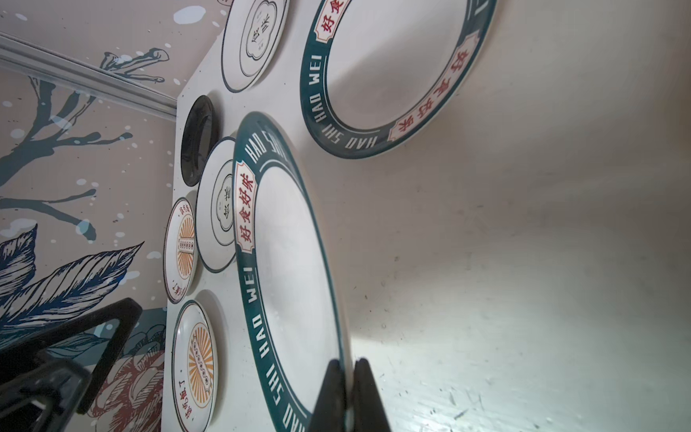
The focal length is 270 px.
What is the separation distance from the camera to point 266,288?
0.673 feet

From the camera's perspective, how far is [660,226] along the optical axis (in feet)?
0.361

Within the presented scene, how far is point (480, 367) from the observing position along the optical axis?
0.497 feet

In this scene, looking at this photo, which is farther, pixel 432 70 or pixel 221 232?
pixel 221 232

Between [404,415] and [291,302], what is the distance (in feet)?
0.350

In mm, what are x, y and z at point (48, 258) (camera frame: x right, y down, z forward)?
(-556, 74, 504)

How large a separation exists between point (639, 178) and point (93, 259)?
782 millimetres

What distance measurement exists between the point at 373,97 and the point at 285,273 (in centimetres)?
14.7

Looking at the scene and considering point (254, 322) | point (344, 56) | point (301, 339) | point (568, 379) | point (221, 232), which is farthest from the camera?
point (221, 232)

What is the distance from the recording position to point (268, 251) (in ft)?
0.630

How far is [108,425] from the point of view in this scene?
52.4 cm

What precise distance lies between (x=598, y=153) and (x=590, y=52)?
0.048 m

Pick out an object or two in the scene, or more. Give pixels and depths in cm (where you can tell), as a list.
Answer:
- countertop (525, 274): 14.1 cm
- held plate (295, 274)

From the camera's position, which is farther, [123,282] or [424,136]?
[123,282]

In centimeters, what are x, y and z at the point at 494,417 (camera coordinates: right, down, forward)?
(8.2, 10.4, 14.4)

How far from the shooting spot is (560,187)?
13.4 cm

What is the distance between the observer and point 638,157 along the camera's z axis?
11.6cm

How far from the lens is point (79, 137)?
0.564 meters
